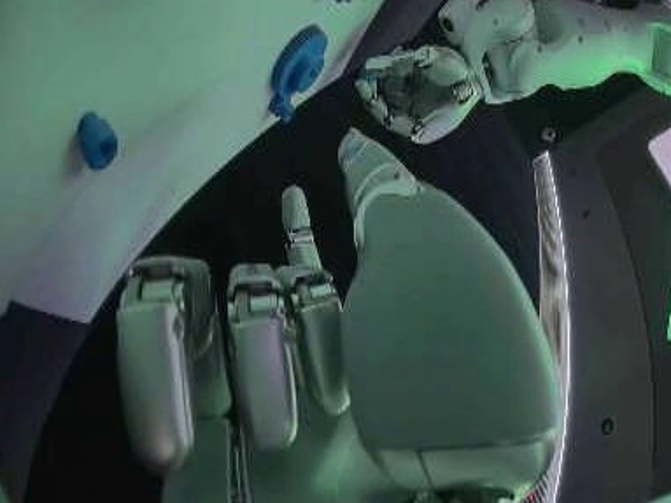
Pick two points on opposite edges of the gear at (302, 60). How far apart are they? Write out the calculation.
Real span ≈ 7.8 cm
Edges: (269, 109), (321, 32)
Apparent span = √((321 - 269)² + (109 - 32)²) = 93 px
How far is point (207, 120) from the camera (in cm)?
13.9
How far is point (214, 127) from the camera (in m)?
0.154
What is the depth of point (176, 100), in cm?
9.8
